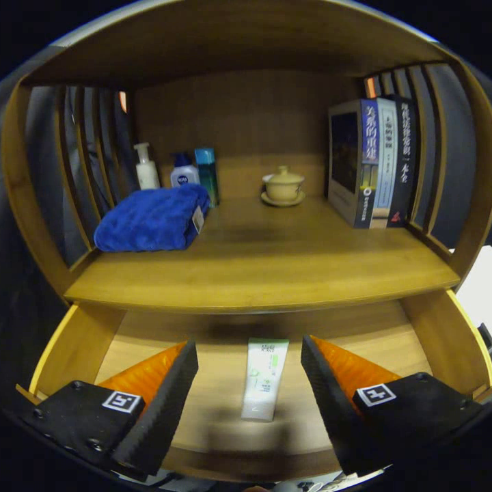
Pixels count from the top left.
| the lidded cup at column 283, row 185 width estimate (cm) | 8 |
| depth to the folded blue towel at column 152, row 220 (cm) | 32 |
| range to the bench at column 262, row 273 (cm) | 27 |
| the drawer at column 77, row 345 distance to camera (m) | 0.23 |
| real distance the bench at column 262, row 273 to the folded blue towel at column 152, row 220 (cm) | 19 |
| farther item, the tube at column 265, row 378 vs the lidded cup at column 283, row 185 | lidded cup |
